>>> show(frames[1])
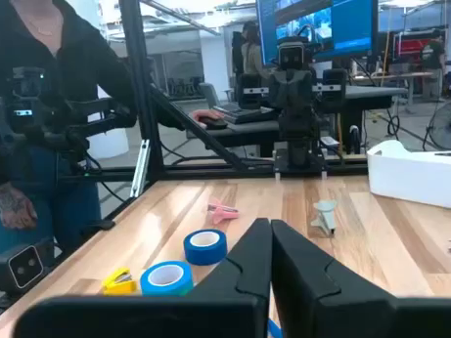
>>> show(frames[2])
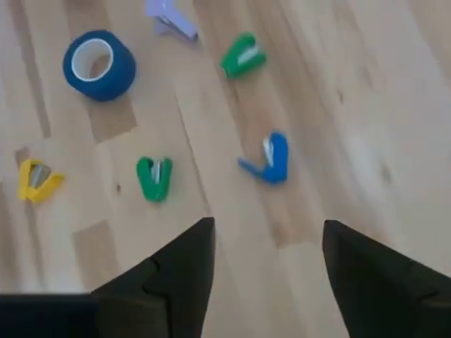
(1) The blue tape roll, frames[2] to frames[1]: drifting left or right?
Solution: right
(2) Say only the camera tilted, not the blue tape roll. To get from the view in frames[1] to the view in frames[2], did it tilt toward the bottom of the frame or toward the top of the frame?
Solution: toward the bottom of the frame
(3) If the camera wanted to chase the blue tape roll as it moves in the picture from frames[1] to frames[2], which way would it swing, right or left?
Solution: left
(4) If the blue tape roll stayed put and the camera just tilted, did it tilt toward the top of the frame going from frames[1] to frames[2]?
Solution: no
